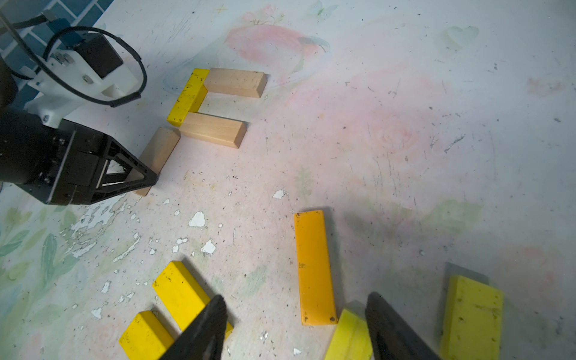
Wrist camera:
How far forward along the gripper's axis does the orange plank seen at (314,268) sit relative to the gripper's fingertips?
7 cm.
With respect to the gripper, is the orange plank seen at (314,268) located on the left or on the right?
Right.
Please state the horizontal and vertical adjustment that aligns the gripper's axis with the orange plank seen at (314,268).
Right by 2 cm; down by 5 cm.
